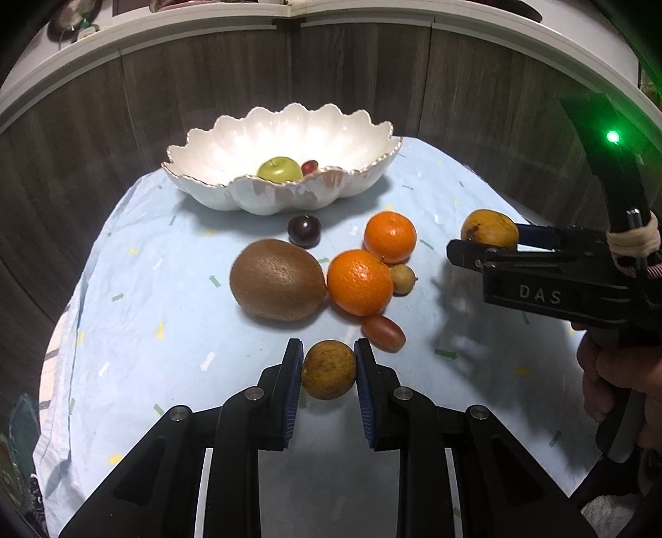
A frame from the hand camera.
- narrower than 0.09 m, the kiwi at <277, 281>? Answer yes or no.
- yes
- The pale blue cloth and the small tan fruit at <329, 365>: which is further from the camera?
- the pale blue cloth
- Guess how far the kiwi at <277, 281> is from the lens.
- about 0.141 m
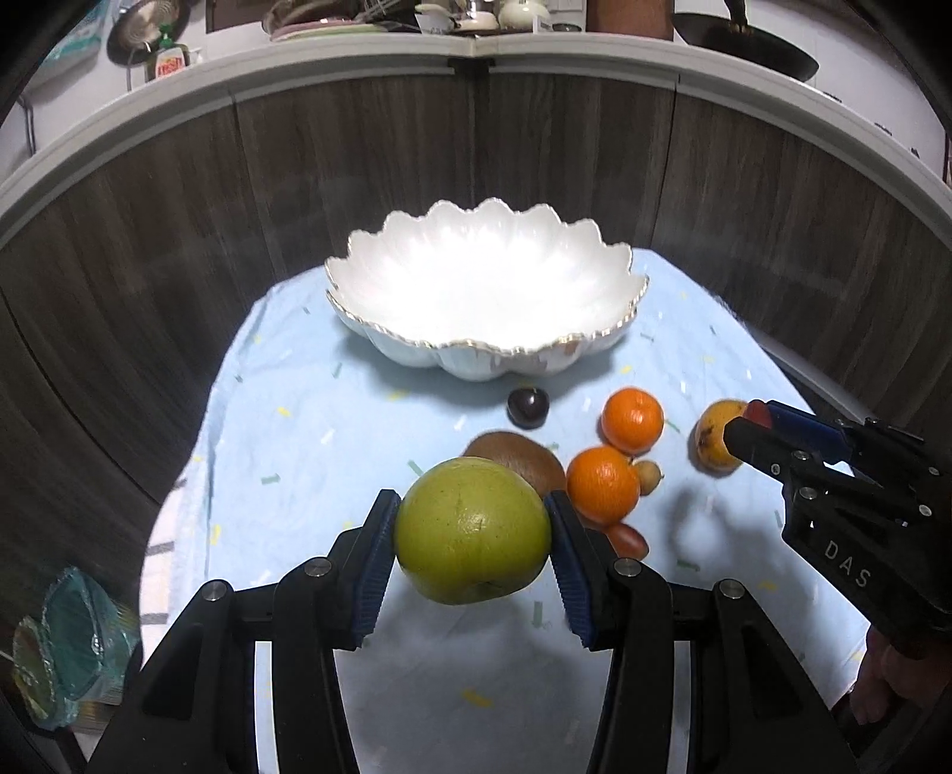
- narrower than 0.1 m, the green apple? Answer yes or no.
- yes
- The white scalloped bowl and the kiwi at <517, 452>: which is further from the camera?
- the white scalloped bowl
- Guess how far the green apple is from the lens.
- about 0.091 m
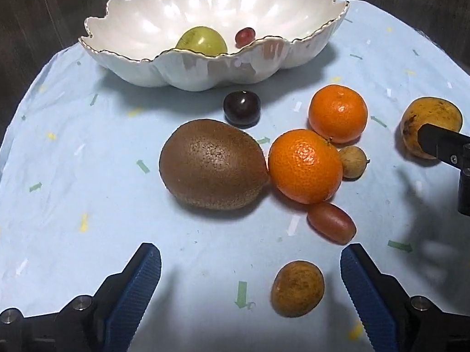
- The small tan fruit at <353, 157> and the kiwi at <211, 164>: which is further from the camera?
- the small tan fruit
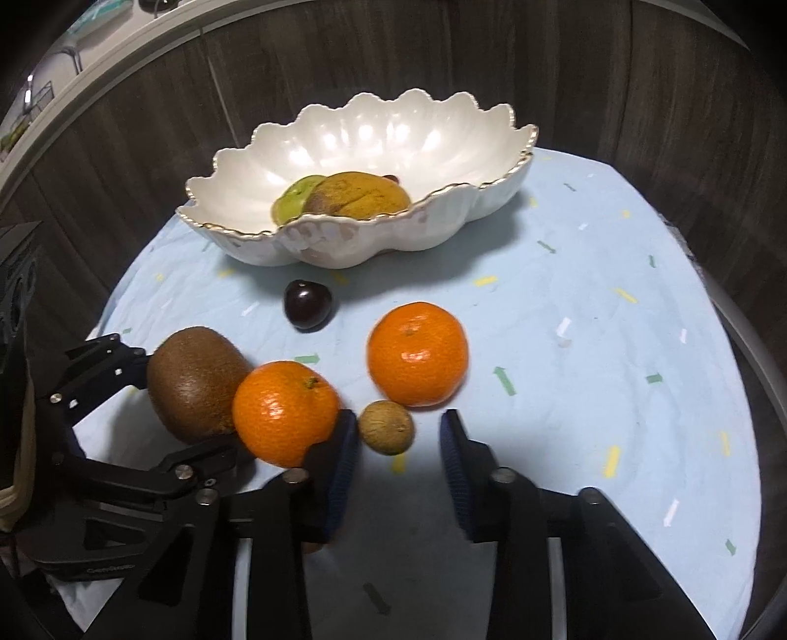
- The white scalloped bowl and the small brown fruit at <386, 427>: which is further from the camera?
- the white scalloped bowl
